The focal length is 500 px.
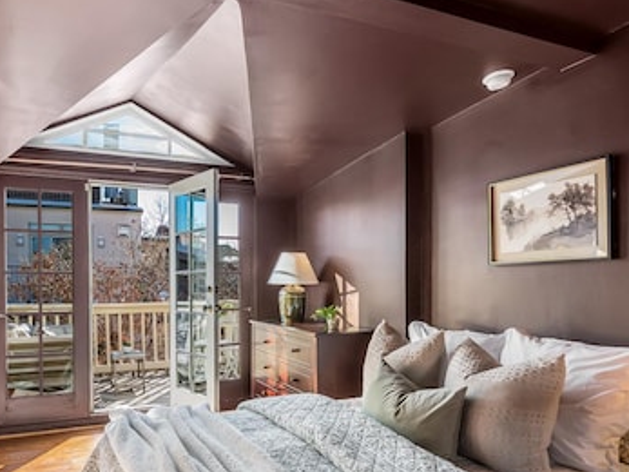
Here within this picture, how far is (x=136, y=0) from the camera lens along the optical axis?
6.81 feet

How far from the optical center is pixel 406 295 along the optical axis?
136 inches

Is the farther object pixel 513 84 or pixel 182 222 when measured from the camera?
pixel 182 222

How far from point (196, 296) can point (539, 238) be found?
2628 mm

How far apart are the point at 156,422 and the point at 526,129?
7.95ft

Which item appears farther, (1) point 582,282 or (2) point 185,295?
(2) point 185,295

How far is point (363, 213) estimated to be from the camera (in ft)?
13.0

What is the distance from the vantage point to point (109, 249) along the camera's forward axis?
21.6 ft

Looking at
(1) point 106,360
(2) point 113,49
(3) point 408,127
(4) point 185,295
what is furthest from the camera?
(1) point 106,360

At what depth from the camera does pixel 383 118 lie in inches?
136

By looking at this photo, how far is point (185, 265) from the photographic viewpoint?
4.33m

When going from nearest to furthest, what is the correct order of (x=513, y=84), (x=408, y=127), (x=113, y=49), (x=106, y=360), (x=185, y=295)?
(x=113, y=49) < (x=513, y=84) < (x=408, y=127) < (x=185, y=295) < (x=106, y=360)

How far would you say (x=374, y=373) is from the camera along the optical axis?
7.73 ft

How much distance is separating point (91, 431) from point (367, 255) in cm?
270

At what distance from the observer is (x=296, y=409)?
7.42ft

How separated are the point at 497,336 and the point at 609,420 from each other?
0.78 m

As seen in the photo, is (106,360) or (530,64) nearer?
(530,64)

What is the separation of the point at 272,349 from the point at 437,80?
226cm

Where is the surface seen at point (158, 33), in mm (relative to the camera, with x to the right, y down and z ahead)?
(-726, -915, 2309)

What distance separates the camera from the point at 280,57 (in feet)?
8.84

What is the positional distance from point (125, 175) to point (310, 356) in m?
2.28

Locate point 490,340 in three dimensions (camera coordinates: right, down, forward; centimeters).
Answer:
(88, 55, 269)

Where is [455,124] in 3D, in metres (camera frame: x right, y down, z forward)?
(0.85, -0.67, 3.39)
